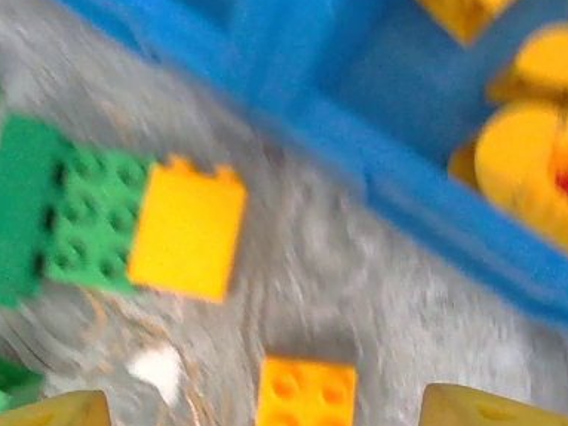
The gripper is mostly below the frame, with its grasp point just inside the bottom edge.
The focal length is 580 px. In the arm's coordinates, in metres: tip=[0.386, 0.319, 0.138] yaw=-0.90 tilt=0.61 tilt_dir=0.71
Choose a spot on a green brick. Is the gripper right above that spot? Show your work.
Green brick: pixel (104, 181)
Spot straight below the gripper: (275, 353)
Gap right in the picture ≈ -0.057 m
Gap up in the picture ≈ 0.060 m
Picture right, in the arm's axes = (cos(yaw), sin(yaw)) = (cos(-0.90), sin(-0.90)) = (0.622, -0.783)
Picture up, in the arm's axes = (-sin(yaw), cos(yaw)) = (0.783, 0.622)
Move = gap right × picture right + gap up × picture up = -0.057 × (0.622, -0.783) + 0.060 × (0.783, 0.622) = (0.012, 0.082) m
Target = tip + move = (0.386, 0.319) + (0.012, 0.082) = (0.398, 0.401) m
Length of the move = √(0.012² + 0.082²) = 0.083 m
Lined up (within 0.02 m)? 0.083 ≥ 0.02, so no
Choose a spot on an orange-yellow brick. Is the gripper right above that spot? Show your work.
Orange-yellow brick: pixel (306, 400)
Spot straight below the gripper: (275, 353)
Gap right in the picture ≈ 0.010 m
Gap up in the picture ≈ -0.014 m
Picture right, in the arm's axes = (cos(yaw), sin(yaw)) = (cos(-0.90), sin(-0.90)) = (0.622, -0.783)
Picture up, in the arm's axes = (-sin(yaw), cos(yaw)) = (0.783, 0.622)
Move = gap right × picture right + gap up × picture up = 0.010 × (0.622, -0.783) + (-0.014) × (0.783, 0.622) = (-0.005, -0.017) m
Target = tip + move = (0.386, 0.319) + (-0.005, -0.017) = (0.381, 0.302) m
Length of the move = √((-0.005)² + (-0.017)²) = 0.018 m
Lined up (within 0.02 m)? 0.018 < 0.02, so yes
